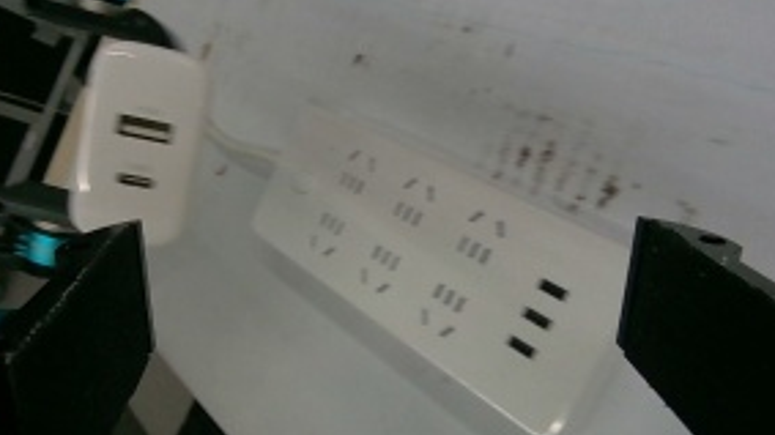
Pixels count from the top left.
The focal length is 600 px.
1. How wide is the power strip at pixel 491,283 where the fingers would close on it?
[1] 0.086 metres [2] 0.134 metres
1
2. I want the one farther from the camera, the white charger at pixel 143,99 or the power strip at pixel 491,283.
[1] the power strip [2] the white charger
1
